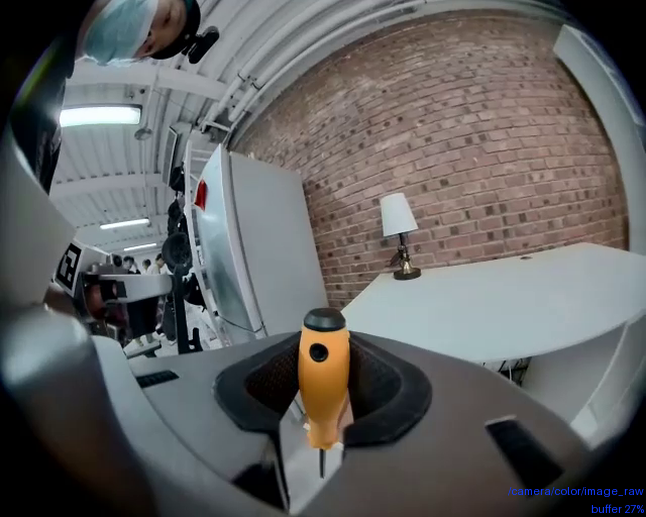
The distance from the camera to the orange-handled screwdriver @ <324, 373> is 0.075 m.
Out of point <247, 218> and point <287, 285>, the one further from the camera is point <287, 285>.
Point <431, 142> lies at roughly 0.585 m from the camera.
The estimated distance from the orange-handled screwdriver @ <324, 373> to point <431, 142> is 0.995 m.
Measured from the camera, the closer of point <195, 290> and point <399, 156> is point <399, 156>.
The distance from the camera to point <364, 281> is 0.939 m.
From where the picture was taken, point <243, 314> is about 0.589 m away.
